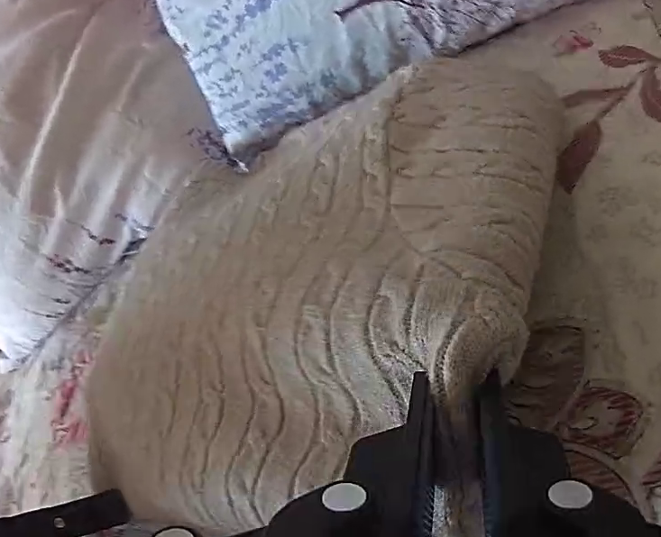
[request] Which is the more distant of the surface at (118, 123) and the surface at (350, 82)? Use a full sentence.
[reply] Of the surface at (118, 123) and the surface at (350, 82), the one sitting further away is the surface at (118, 123).
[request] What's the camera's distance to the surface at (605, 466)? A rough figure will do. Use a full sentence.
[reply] The surface at (605, 466) has a depth from the camera of 12 centimetres.
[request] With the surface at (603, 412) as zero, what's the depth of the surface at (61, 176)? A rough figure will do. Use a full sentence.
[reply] From the camera, the surface at (61, 176) is more distant than the surface at (603, 412) by 30 centimetres.
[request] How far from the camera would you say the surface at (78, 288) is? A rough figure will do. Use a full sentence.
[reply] Relative to the camera, the surface at (78, 288) sits at a depth of 51 centimetres.
